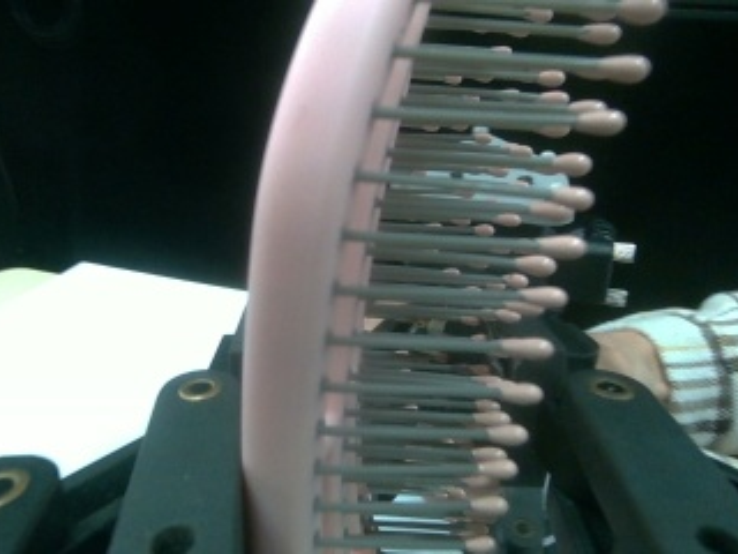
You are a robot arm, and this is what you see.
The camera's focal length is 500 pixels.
depth reading for point (190, 137) (cm) ... 121
depth reading for point (132, 121) (cm) ... 122
depth reading for point (61, 384) (cm) ... 35
depth reading for point (95, 111) (cm) ... 123
depth reading for point (236, 190) (cm) ... 124
depth reading for point (49, 204) (cm) ... 135
